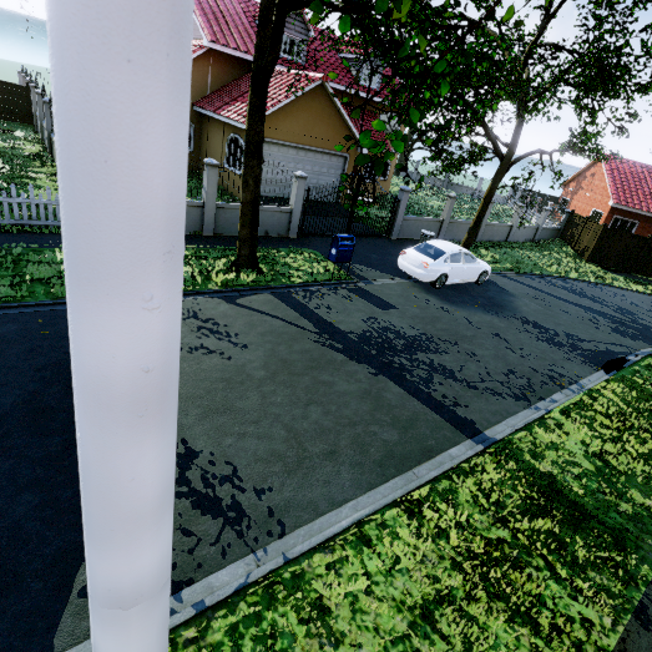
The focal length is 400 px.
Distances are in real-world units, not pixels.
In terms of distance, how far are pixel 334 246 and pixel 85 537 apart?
1199 centimetres

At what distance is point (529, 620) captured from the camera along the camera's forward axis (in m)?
4.59

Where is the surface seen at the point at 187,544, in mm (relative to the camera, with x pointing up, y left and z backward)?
(-2528, 1587, -4829)

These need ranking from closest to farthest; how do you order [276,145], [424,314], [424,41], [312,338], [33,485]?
[424,41] → [33,485] → [312,338] → [424,314] → [276,145]

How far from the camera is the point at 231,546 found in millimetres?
4894

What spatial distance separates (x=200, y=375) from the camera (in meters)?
7.53

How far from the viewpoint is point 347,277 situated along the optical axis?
13592mm

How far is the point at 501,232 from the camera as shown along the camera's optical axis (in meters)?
25.1

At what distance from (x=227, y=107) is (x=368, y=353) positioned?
15.5 metres

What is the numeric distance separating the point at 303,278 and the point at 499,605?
9565 millimetres

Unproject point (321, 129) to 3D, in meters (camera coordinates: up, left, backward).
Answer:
(9.58, 0.19, -19.20)

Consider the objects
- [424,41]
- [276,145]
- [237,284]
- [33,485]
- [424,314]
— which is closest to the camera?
[424,41]

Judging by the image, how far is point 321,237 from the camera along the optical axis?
1695 cm

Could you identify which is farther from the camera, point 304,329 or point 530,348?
point 530,348

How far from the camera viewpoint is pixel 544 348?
11.8m

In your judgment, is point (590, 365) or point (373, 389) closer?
point (373, 389)

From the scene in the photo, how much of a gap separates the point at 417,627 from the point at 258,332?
6393 mm

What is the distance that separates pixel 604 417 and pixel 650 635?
5231mm

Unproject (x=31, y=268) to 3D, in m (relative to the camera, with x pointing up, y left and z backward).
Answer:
(1.31, 6.59, -9.48)

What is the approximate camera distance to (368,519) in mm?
5537

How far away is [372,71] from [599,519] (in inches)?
303

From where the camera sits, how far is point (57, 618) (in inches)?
158
